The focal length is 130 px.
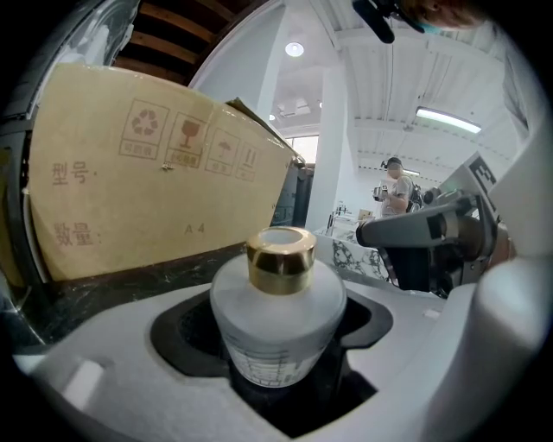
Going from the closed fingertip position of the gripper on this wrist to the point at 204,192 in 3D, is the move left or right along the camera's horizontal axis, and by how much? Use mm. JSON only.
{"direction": "left", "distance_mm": 125}

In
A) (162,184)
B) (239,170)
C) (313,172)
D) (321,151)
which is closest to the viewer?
(162,184)

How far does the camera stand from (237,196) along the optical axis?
0.845 ft

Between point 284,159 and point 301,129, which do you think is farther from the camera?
point 301,129

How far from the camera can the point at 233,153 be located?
8.27 inches

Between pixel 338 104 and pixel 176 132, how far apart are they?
1564 mm

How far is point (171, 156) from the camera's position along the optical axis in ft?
0.452

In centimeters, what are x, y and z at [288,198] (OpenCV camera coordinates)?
(10.6, -17.6, 106.7)

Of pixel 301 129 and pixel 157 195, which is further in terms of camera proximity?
pixel 301 129

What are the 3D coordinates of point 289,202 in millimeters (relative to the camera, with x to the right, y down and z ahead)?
(125, -146, 1107)

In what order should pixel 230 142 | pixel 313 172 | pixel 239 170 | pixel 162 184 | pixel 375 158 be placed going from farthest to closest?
pixel 375 158 > pixel 313 172 > pixel 239 170 > pixel 230 142 > pixel 162 184

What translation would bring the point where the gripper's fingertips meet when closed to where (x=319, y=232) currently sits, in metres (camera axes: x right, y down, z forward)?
(0.276, 0.033, 0.707)

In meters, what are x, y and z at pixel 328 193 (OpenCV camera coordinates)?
(0.501, -0.240, 1.159)

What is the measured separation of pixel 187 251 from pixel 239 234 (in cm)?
12.4

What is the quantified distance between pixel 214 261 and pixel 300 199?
53.17 inches

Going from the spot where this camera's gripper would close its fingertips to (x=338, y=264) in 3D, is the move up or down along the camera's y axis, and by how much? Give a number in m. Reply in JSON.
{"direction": "down", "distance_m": 0.194}

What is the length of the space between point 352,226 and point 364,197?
4496 millimetres

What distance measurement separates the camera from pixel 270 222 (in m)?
0.407

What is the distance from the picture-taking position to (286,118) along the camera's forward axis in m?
4.116

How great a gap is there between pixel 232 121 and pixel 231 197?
13.7 centimetres

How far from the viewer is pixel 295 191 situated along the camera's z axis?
118.0 cm

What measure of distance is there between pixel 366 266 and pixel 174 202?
0.778 meters

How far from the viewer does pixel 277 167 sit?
32.7 centimetres

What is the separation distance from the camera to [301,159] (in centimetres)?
102.3

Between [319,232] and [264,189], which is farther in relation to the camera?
[319,232]

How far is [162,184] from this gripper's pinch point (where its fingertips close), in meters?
0.194

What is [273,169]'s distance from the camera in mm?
316
